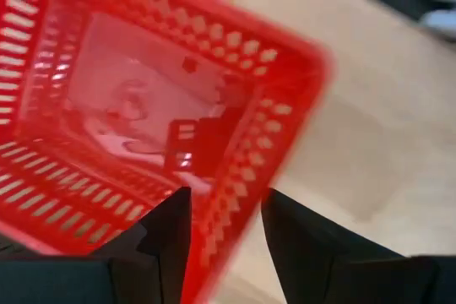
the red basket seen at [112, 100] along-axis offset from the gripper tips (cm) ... 6.7
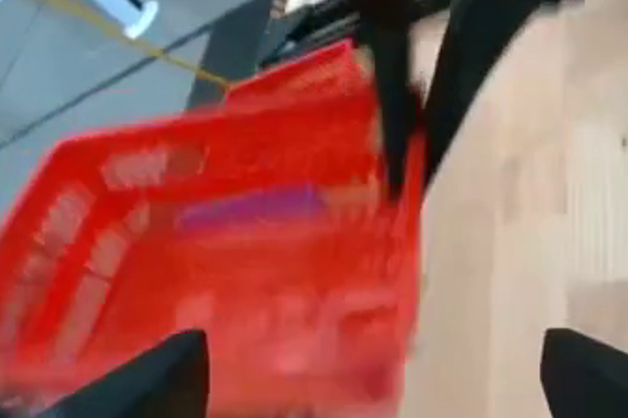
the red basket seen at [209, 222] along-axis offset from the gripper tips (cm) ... 17.3
